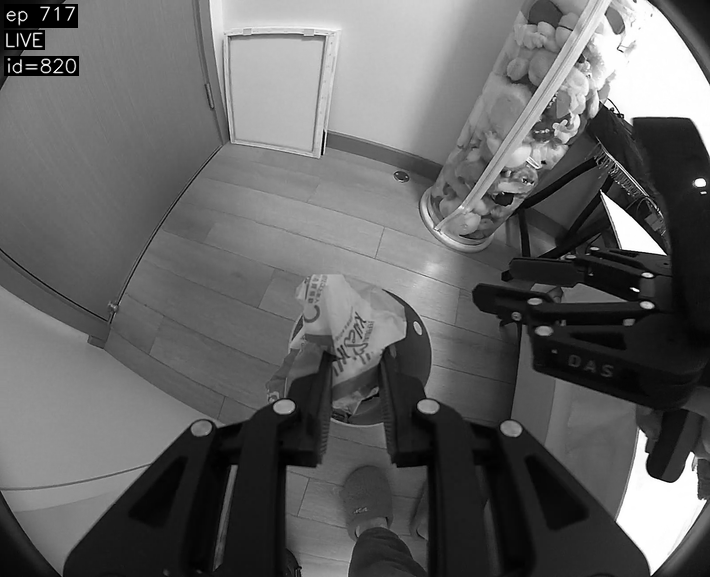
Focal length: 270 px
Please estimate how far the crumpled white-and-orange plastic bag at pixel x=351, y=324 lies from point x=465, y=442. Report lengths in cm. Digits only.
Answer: 6.5
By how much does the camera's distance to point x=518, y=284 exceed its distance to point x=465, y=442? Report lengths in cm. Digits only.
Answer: 75.1
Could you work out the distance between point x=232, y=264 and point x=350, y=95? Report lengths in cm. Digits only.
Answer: 64.2
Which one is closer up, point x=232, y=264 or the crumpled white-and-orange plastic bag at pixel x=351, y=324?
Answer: crumpled white-and-orange plastic bag at pixel x=351, y=324
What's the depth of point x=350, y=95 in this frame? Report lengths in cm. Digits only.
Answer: 71.4
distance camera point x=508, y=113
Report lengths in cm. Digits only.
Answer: 42.1
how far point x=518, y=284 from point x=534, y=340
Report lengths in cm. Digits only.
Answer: 86.4
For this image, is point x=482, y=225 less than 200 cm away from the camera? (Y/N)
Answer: Y
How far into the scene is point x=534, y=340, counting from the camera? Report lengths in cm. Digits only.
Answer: 9.2
